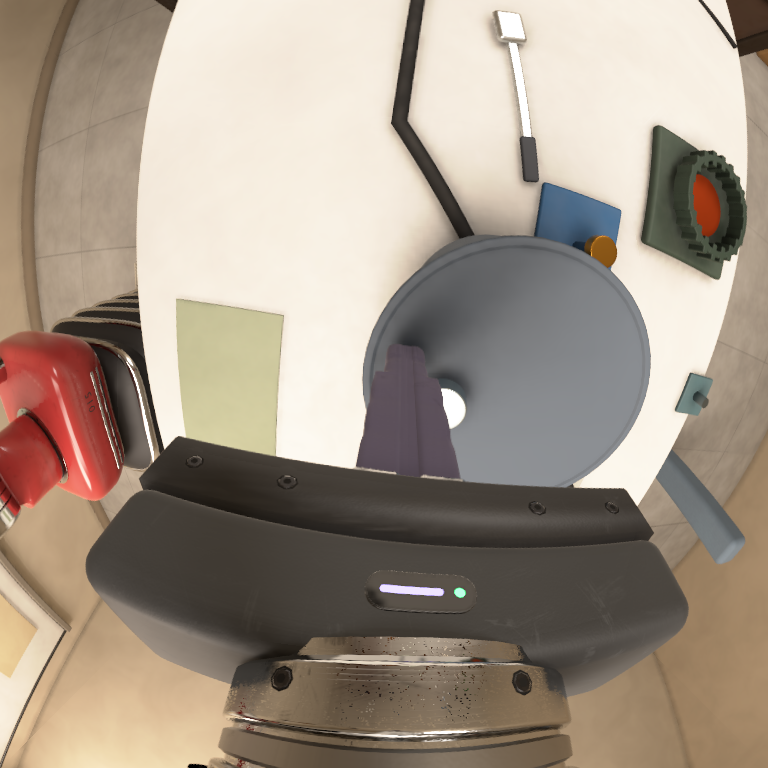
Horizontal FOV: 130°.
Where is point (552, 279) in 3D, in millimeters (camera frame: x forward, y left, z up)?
(172, -97, 60)

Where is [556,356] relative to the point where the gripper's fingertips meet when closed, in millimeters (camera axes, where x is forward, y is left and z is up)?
(-14, -96, 5)

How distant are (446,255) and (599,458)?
191 mm

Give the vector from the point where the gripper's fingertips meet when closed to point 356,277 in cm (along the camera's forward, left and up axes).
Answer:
(16.0, 4.3, 10.7)

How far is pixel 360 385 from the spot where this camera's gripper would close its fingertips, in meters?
0.222

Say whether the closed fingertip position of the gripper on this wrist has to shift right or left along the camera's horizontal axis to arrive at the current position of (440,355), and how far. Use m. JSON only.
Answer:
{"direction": "right", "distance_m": 0.023}

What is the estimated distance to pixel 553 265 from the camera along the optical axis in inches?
6.64

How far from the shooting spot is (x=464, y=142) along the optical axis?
295 millimetres

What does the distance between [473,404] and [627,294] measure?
0.408 feet

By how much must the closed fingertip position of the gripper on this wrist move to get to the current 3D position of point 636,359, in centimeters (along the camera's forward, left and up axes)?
(-2.5, -15.6, 0.4)

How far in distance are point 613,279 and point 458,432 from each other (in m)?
0.145

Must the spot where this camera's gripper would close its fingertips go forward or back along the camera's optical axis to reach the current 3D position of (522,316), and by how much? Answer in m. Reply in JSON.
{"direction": "back", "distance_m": 0.021}

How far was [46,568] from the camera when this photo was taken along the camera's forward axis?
115.0cm

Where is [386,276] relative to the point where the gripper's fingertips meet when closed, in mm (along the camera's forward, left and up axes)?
(158, 9, 107)

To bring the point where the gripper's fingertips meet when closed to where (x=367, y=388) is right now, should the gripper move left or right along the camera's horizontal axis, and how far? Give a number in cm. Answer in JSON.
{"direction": "left", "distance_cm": 2.3}

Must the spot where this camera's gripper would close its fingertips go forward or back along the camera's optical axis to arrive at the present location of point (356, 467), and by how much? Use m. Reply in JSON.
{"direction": "back", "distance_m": 0.114}

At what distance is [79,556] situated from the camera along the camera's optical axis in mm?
1489

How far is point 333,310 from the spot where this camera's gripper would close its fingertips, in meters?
0.205

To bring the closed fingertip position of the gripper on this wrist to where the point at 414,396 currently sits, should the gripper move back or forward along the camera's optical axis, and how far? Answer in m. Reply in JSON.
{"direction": "back", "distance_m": 0.065}

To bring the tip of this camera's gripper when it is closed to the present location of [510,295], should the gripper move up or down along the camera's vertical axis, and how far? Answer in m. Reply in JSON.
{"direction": "up", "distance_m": 0.039}
